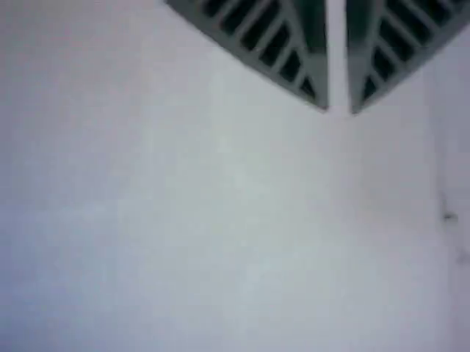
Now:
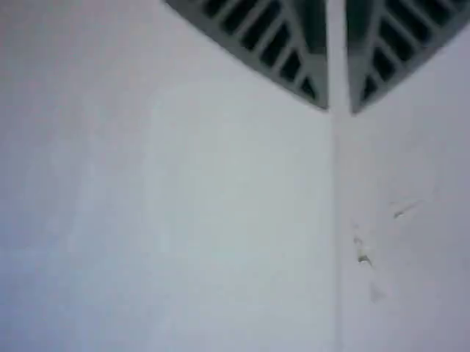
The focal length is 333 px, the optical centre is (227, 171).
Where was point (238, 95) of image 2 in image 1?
[205, 96]
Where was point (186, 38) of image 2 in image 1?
[143, 31]
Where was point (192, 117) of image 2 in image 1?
[154, 124]
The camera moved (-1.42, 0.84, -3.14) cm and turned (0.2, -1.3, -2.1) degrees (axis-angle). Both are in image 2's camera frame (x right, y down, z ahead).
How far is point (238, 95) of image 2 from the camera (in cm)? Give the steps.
In image 1: (205, 96)
Lens distortion: small
Corrected for the turn = (205, 96) rotated by (-0.2, 1.3, 2.1) degrees = (215, 97)
Disparity in x = 215 − 238 = -23 px
Pixels from centre = 215 − 227 = -12 px
Depth = (focal length × move right − pixels from centre × move ahead) / disparity = (333 × (-1.42) − (-12) × (-3.14)) / (-23) = (-472.86 − 37.68) / (-23) = -510.54 / (-23) = 22.2 cm
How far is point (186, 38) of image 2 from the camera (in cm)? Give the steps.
In image 1: (143, 31)
Lens distortion: small
Corrected for the turn = (143, 31) rotated by (-0.2, 1.3, 2.1) degrees = (156, 30)
Disparity in x = 156 − 186 = -30 px
Pixels from centre = 156 − 227 = -71 px
Depth = (focal length × move right − pixels from centre × move ahead) / disparity = (333 × (-1.42) − (-71) × (-3.14)) / (-30) = (-472.86 − 222.94) / (-30) = -695.8 / (-30) = 23.2 cm
